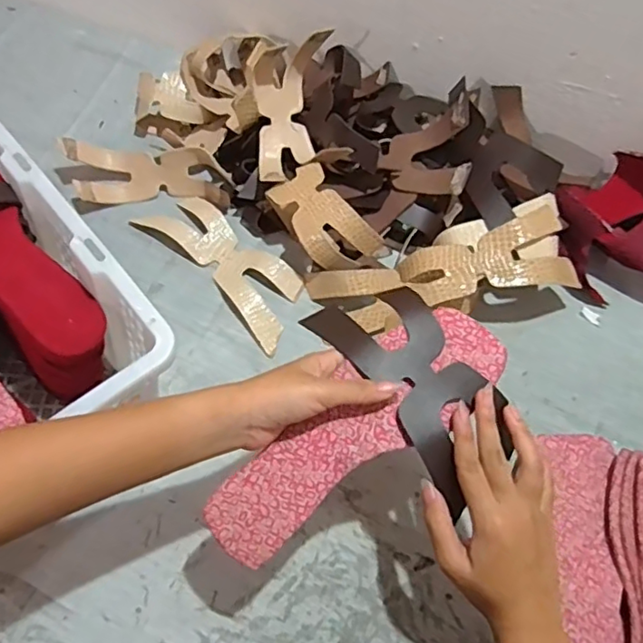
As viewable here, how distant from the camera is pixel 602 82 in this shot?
61.5cm

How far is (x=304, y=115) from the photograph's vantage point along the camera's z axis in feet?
2.157

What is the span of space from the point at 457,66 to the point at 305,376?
439 millimetres

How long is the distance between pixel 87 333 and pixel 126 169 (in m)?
0.276

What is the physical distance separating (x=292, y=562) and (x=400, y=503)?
0.109m

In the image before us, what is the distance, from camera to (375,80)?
2.274 ft

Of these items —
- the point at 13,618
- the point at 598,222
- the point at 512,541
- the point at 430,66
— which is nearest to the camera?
the point at 512,541

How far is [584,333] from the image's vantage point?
64.5 cm

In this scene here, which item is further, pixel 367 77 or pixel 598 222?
pixel 367 77

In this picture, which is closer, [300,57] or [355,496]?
[355,496]

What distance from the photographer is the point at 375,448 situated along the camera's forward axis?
1.429ft

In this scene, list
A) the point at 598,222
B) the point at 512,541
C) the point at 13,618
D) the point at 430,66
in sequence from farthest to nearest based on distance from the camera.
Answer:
the point at 430,66
the point at 598,222
the point at 13,618
the point at 512,541

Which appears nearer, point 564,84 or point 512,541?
point 512,541

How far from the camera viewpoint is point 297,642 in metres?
0.502

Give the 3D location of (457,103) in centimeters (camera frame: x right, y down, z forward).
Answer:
(14.2, -22.9, 61.7)

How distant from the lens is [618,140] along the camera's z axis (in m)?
0.661

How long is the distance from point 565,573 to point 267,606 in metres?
0.244

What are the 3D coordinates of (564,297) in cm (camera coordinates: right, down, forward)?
(26.6, -2.8, 66.6)

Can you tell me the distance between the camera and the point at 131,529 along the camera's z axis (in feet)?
1.734

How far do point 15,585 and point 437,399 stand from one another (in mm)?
376

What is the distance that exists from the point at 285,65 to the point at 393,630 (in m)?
0.568

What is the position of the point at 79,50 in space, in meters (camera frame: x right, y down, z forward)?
(-0.334, -0.374, 0.785)

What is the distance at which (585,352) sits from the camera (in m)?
0.633
